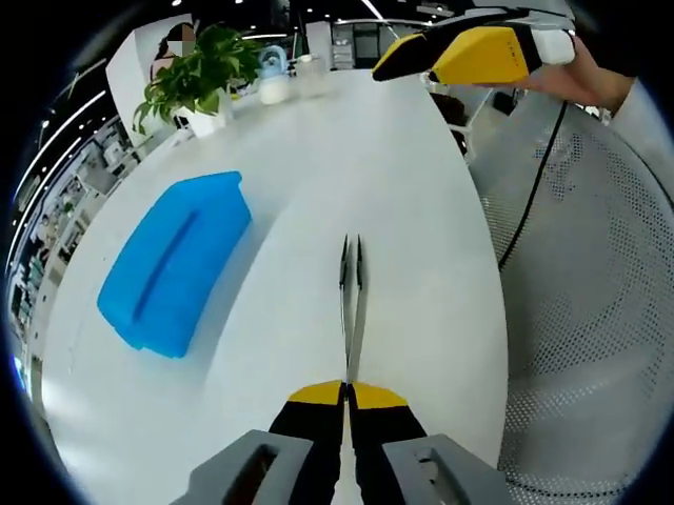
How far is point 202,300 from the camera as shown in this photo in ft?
0.497

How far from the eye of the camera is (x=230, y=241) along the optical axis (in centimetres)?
18.0

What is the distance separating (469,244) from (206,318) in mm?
230

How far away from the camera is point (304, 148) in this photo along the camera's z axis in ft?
0.937

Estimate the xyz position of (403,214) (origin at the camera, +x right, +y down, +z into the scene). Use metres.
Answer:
(0.051, -0.053, 0.196)

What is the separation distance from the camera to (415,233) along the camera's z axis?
0.599 ft

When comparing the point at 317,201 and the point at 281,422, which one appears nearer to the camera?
the point at 281,422

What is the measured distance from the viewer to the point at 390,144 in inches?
10.81

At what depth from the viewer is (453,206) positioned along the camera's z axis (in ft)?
0.652

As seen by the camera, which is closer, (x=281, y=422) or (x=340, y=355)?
(x=281, y=422)

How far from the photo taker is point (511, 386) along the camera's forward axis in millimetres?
113

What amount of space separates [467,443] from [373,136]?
376 millimetres

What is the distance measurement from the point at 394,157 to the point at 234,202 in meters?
0.199

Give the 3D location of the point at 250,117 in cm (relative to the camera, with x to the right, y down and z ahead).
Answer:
(-27.2, -42.7, 45.7)

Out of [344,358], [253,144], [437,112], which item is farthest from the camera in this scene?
[437,112]

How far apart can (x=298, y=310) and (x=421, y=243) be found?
11.1cm

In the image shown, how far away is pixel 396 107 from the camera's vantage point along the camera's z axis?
384 millimetres

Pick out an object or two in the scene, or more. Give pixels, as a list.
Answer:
- container [174, 264]
